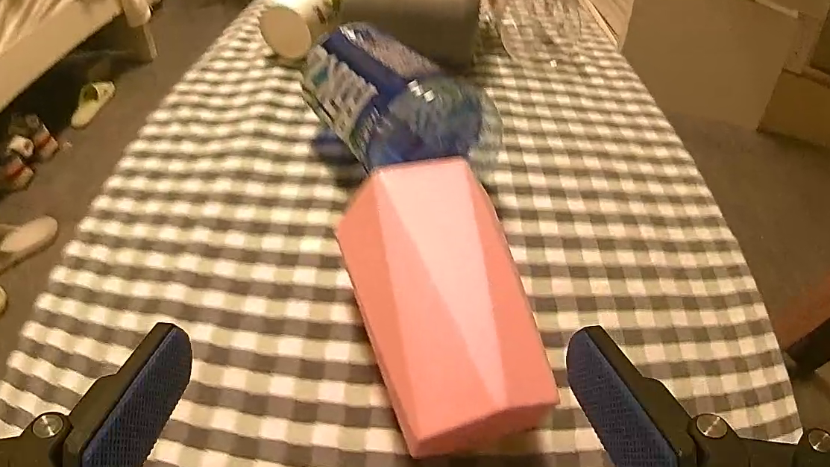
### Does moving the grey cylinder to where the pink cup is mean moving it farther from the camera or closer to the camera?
closer

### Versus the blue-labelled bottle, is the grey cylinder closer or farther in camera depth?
farther

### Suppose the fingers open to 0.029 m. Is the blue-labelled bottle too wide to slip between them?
yes

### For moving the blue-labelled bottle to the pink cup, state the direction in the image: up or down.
down

